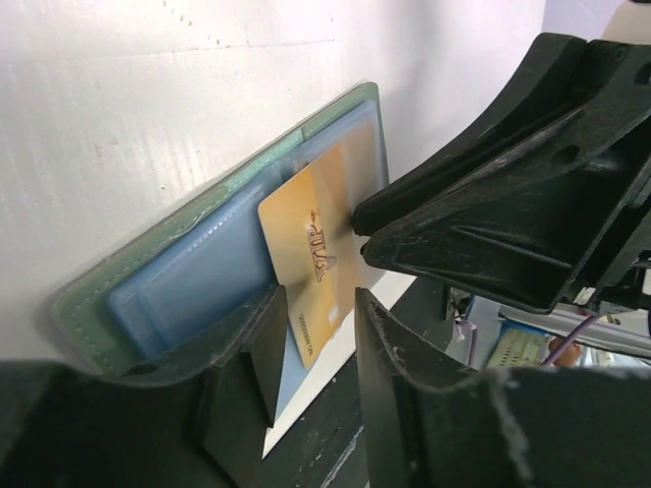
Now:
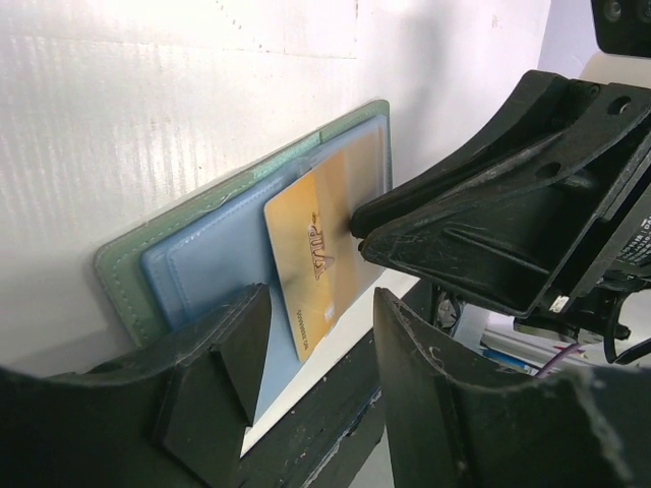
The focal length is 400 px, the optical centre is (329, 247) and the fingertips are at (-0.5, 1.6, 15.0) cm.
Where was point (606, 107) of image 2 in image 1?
[633, 75]
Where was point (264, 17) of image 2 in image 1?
[219, 8]
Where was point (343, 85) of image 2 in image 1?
[323, 72]
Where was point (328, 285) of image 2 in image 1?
[330, 286]
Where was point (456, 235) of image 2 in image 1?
[464, 232]
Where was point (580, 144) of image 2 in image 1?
[602, 123]
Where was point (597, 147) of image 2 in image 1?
[622, 126]
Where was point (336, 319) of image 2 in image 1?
[340, 321]
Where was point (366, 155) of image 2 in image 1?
[364, 144]
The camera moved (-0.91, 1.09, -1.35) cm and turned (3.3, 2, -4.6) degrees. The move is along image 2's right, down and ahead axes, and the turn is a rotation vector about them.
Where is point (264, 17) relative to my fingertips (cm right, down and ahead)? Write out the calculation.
In image 1: (219, 8)
Lens distortion: small
Corrected for the turn = (219, 8) rotated by (-3.3, -2, 4.6) degrees = (226, 28)
Disparity in x = 226 - 264 = -38 px
Pixels from centre = 226 - 329 = -103 px
Depth = (focal length · move right - pixels from centre · move ahead) / disparity = (400 · (-0.91) - (-103) · (-1.35)) / (-38) = (-364 - 139.05) / (-38) = -503.05 / (-38) = 13.2 cm
Right of the camera = (x - centre x) · depth / focal length = (264 - 329) · 13.2 / 400 = -2.1 cm
Down from the camera = (y - centre y) · depth / focal length = (17 - 247) · 13.2 / 400 = -7.6 cm
From the fingertips = (right, down, depth) - fingertips = (-2.1, -7.6, 13.2) - (-0.5, 1.6, 15.0) = (-1.6, -9.2, -1.8) cm
Between the fingers? no
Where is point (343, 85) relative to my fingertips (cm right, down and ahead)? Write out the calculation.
In image 1: (323, 72)
Lens distortion: small
Corrected for the turn = (323, 72) rotated by (-3.3, -2, 4.6) degrees = (322, 98)
Disparity in x = 322 - 343 = -21 px
Pixels from centre = 322 - 329 = -7 px
Depth = (focal length · move right - pixels from centre · move ahead) / disparity = (400 · (-0.91) - (-7) · (-1.35)) / (-21) = (-364 - 9.45) / (-21) = -373.45 / (-21) = 17.8 cm
Right of the camera = (x - centre x) · depth / focal length = (343 - 329) · 17.8 / 400 = 0.6 cm
Down from the camera = (y - centre y) · depth / focal length = (85 - 247) · 17.8 / 400 = -7.2 cm
From the fingertips = (right, down, depth) - fingertips = (0.6, -7.2, 17.8) - (-0.5, 1.6, 15.0) = (1.1, -8.8, 2.8) cm
Between the fingers? no
